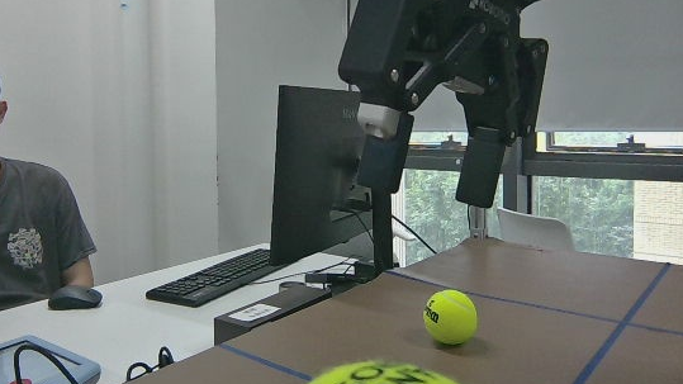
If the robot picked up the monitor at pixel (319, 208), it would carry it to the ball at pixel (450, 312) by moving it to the right in the frame.
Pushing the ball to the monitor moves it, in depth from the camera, farther
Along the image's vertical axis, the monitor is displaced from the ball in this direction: up.
